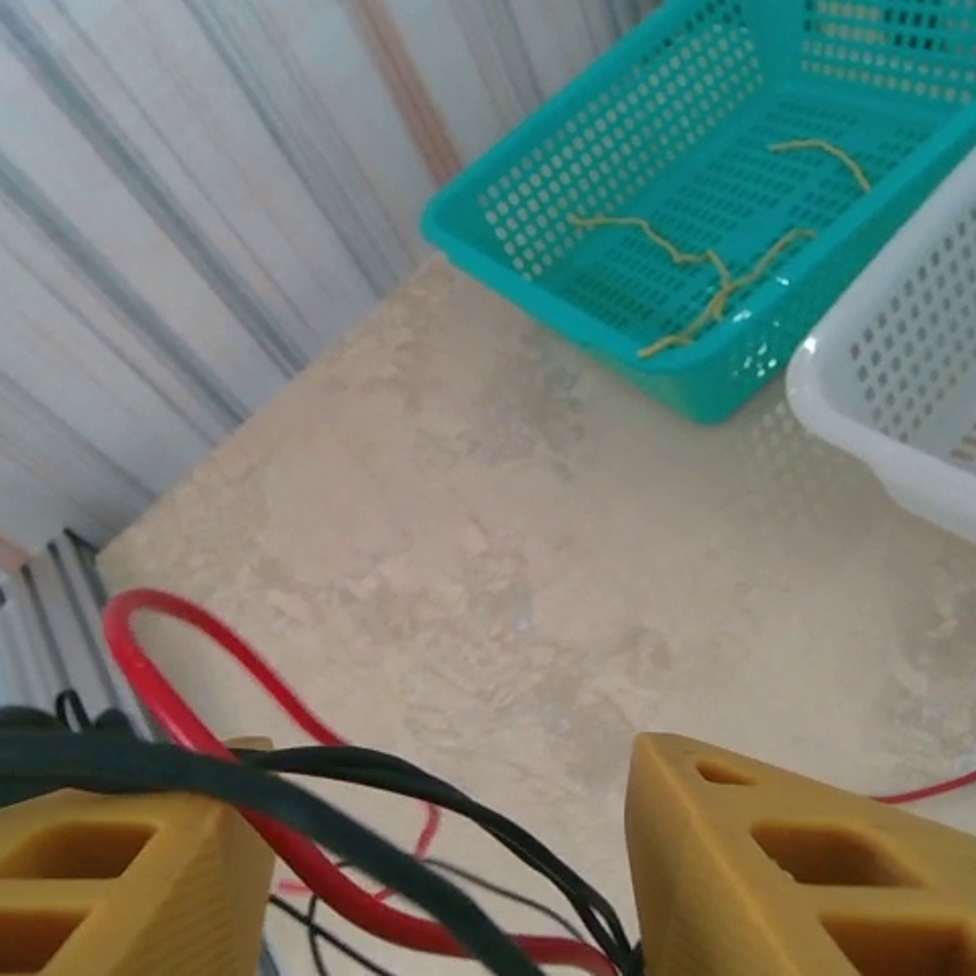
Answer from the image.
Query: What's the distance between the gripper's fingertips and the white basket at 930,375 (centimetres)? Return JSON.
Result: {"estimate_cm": 39.4}
